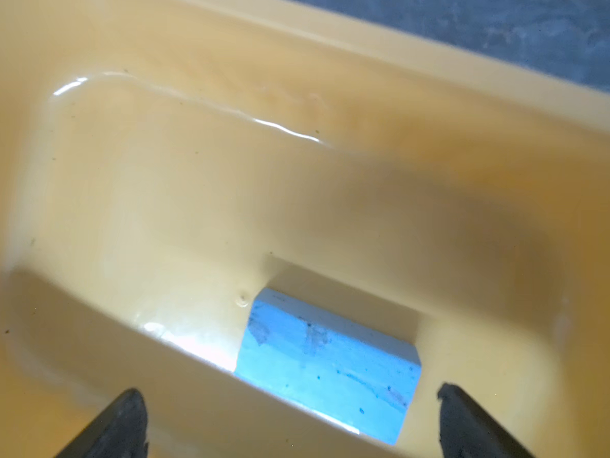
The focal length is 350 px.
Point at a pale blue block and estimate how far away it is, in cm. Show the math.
Pixel: (313, 357)
Opposite edges: (245, 333), (411, 399)
Span in the image = √((411 − 245)² + (399 − 333)²) = 179 px
Real span ≈ 5.9 cm
Distance = focal length × real span / span in the image = 350 × 5.9 / 179 = 11.5 cm
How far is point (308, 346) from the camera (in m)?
0.119
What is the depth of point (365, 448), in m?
0.133
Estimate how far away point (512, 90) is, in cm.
6.1
